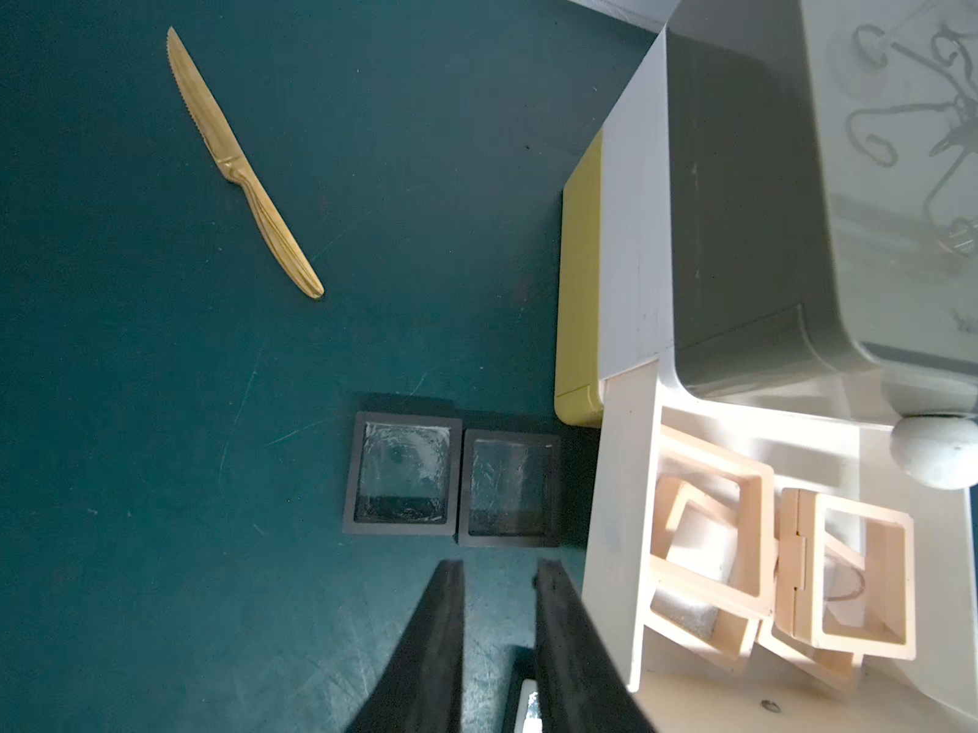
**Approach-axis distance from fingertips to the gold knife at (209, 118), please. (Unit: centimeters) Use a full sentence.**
Along the gripper's pointing direction, the gold knife lies ahead of the fingertips by 26.8 cm.

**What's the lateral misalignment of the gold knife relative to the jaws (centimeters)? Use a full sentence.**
The left/right displacement of the gold knife relative to the tool tip is 20.8 cm to the left.

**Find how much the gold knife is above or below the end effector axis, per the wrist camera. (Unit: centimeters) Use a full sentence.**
To bring the jaws onto the gold knife vertically in the wrist view, the gripper should travel 9.9 cm up.

